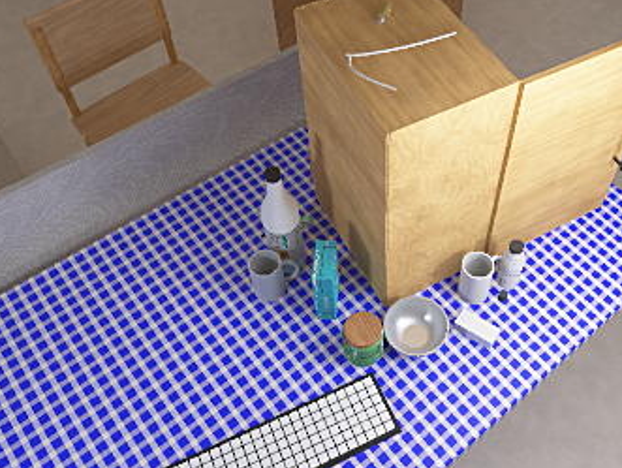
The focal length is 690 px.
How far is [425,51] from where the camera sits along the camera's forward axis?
112.8 centimetres

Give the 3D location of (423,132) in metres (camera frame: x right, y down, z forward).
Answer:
(0.176, -0.159, 1.063)

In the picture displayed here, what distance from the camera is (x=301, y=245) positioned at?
149.3 centimetres

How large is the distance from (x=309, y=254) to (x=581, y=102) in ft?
2.235

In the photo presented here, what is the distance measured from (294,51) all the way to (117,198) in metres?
0.539

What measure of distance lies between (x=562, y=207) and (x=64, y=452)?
1.101 meters

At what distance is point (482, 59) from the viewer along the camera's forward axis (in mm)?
1109

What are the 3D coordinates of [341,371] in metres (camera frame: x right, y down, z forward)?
(0.062, 0.272, 1.400)

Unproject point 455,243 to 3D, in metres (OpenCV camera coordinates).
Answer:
(0.296, 0.020, 1.395)

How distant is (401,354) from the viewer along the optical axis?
4.619 ft

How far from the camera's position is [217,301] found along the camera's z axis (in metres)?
1.516

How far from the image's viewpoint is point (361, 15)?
1192mm

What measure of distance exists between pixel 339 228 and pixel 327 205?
0.192 ft

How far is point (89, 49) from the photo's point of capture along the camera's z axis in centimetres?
227.9

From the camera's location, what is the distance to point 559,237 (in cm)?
153.2

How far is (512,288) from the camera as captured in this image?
1467mm
